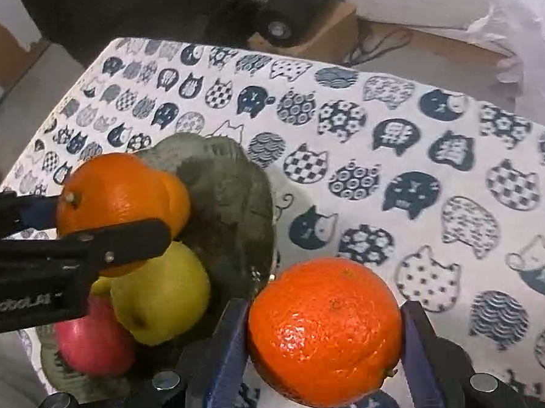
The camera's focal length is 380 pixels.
Question: If the orange fruit at pixel [326, 327] slid into the red fruit at pixel [96, 343], which way would the red fruit at pixel [96, 343] get knocked from the camera's view, right or left?
Answer: left

Question: Which way would a fan aimed from the orange fruit at pixel [326, 327] at the red fruit at pixel [96, 343] push the air, left or right as seen by the camera?
Answer: left

Question: A helper must lay a rope straight from the camera to one object. Which requires the longest rope, the red fruit at pixel [96, 343] or the orange fruit at pixel [326, 327]?
Answer: the red fruit

Question: If the red fruit at pixel [96, 343] were picked up and set down right beside the orange fruit at pixel [326, 327], would it have moved mostly away from the camera or toward the camera?
Answer: toward the camera

